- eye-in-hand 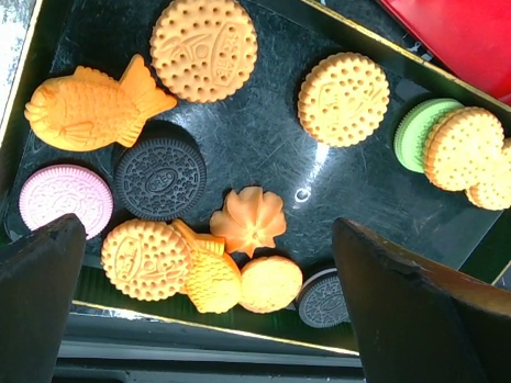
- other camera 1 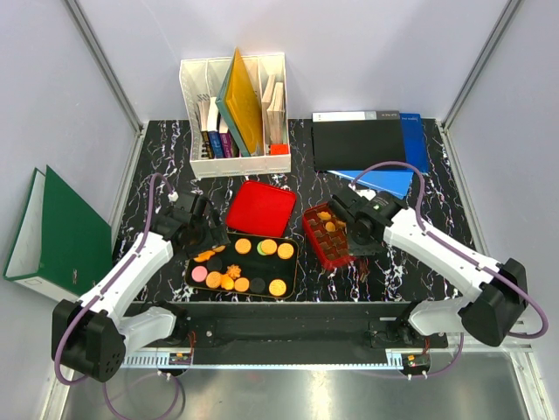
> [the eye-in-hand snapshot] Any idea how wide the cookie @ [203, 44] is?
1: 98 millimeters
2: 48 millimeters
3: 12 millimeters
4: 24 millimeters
2
